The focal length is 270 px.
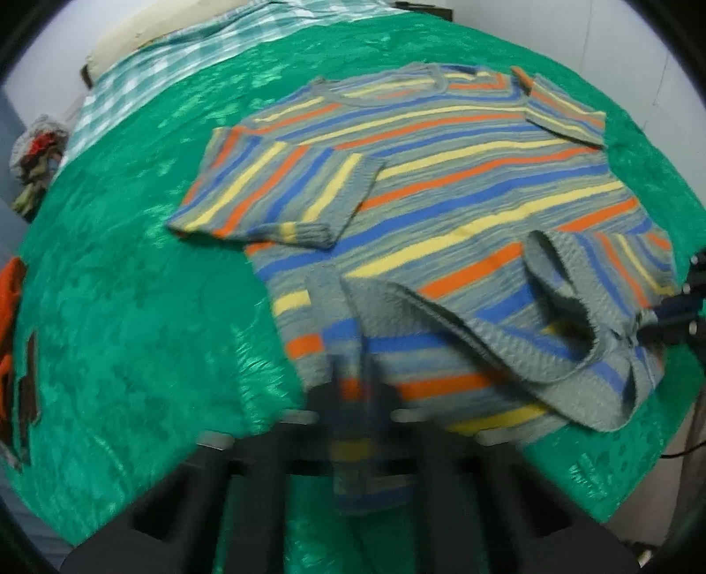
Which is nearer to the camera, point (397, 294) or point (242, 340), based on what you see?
point (397, 294)

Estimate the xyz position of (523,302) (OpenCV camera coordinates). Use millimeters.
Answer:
(103, 6, 135)

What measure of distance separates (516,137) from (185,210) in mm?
320

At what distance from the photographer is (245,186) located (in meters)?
0.200

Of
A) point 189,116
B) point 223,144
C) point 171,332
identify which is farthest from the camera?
point 189,116

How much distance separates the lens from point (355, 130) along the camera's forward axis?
0.225 meters

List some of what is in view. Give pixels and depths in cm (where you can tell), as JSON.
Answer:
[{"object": "orange garment", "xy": [9, 309]}, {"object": "green cloth", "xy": [132, 309], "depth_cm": 18.0}, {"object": "striped knit T-shirt", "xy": [441, 186], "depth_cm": 18.2}, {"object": "checked cloth", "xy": [176, 66]}]

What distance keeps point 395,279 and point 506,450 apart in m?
0.109

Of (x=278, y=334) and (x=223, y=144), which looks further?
(x=223, y=144)

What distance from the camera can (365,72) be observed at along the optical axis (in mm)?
290

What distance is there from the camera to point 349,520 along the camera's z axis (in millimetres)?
103

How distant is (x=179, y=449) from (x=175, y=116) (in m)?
0.559

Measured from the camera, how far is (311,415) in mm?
88

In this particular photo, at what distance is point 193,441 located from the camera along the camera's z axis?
5.10 inches

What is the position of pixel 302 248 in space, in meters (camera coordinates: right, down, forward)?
(-0.030, -0.029, 0.173)

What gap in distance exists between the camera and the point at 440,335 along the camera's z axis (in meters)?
0.129

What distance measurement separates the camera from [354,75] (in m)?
0.287

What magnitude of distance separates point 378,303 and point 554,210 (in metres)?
0.165
